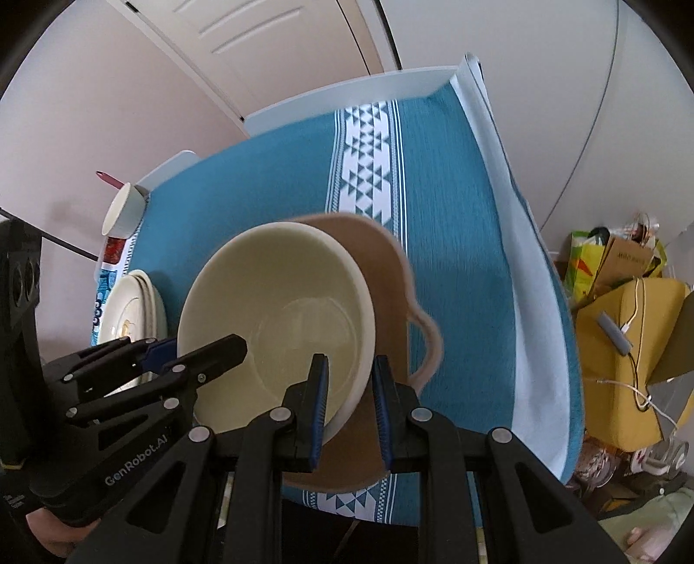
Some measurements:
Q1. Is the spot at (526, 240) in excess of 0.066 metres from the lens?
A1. yes

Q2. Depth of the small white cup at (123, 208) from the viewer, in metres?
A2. about 0.335 metres

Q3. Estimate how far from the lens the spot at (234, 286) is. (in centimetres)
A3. about 14.9 centimetres

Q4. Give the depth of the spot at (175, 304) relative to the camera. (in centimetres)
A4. about 28.0 centimetres

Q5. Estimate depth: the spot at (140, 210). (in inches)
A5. about 14.7 inches

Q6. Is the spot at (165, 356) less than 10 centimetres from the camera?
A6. no

